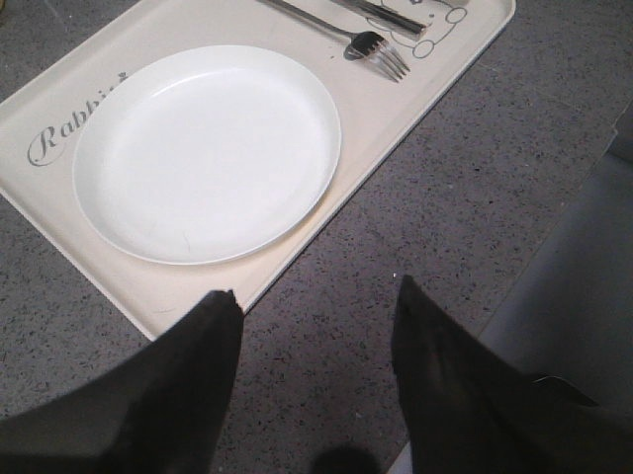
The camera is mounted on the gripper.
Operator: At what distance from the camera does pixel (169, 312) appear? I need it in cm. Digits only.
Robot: 29.5
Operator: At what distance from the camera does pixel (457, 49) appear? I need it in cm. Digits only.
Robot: 38.1
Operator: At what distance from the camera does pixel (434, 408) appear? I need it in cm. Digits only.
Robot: 9.4
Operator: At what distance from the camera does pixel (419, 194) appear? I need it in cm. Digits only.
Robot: 32.2
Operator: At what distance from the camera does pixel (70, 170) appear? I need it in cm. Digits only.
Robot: 35.6
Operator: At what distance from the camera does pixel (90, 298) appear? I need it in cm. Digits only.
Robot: 30.6
